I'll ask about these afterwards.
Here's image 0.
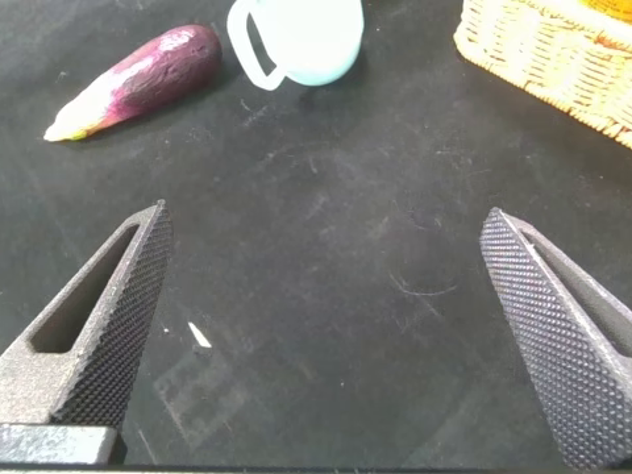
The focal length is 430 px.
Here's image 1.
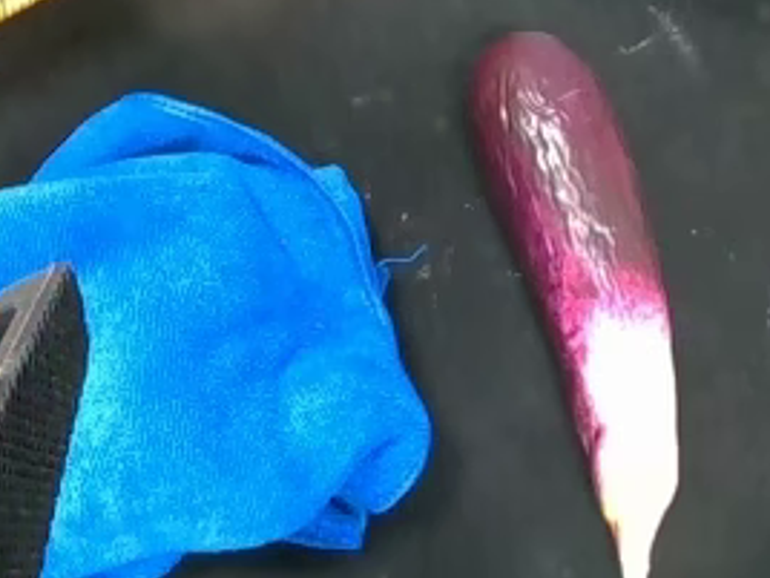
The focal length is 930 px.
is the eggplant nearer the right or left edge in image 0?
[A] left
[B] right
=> [A]
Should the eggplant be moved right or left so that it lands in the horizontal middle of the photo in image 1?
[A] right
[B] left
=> [B]
